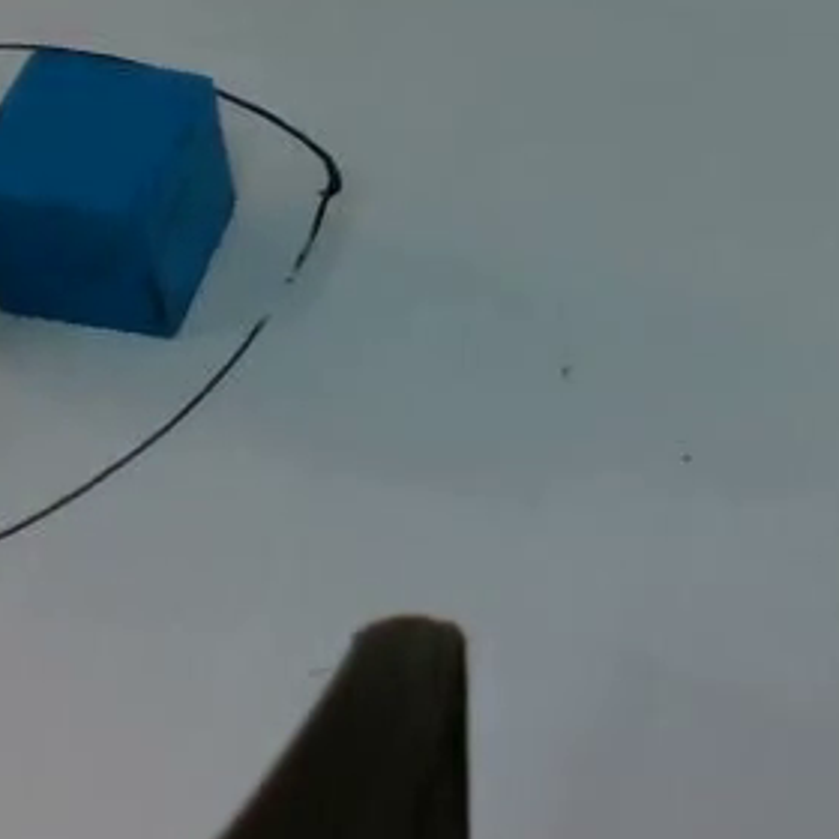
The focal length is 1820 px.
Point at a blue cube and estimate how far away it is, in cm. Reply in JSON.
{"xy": [91, 187], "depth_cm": 44.0}
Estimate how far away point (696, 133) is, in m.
0.53
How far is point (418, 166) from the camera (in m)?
0.52
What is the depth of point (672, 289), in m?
0.49
